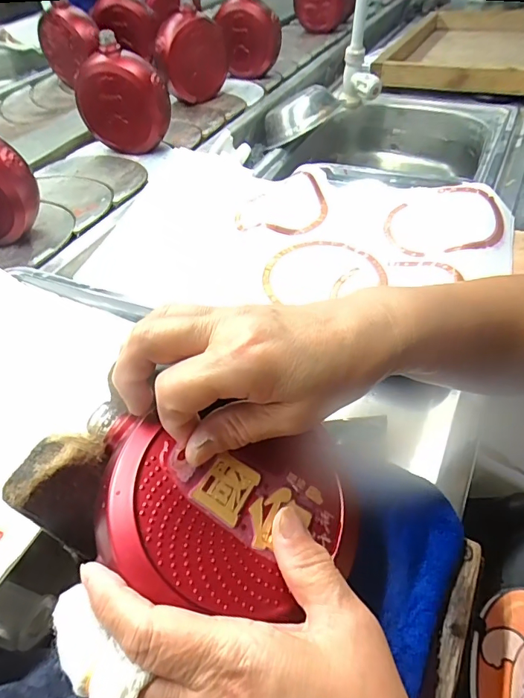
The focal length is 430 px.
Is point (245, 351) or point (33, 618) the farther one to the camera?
point (33, 618)

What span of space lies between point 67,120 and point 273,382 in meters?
0.84

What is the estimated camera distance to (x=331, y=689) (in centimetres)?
15.9

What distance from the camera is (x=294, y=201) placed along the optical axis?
66.4 cm

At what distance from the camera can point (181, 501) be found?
0.693 ft

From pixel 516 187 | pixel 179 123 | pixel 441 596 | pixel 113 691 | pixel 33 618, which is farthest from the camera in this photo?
pixel 179 123

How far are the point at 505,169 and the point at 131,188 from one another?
21.85 inches

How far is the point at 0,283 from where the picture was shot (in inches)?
18.22

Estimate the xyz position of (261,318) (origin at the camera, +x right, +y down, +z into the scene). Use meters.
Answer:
(0.000, -0.014, 0.206)

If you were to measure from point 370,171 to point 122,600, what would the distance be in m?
0.60

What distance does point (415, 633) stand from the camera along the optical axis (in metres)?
0.23

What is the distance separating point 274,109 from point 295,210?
27.0cm

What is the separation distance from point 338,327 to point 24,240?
50.6 centimetres

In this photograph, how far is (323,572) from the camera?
7.44 inches

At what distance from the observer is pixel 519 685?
27.1cm

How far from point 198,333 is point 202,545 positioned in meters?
0.10

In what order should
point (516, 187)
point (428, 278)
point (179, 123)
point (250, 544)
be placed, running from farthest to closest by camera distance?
point (179, 123) > point (516, 187) > point (428, 278) > point (250, 544)

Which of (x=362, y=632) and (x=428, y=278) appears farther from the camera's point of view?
(x=428, y=278)

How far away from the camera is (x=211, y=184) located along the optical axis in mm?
733

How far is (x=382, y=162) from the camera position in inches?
34.11

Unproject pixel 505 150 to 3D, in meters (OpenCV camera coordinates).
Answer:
(0.379, -0.309, 0.676)

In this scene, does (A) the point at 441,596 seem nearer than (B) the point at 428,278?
Yes

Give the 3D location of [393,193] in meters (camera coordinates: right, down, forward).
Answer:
(0.185, -0.220, 0.612)
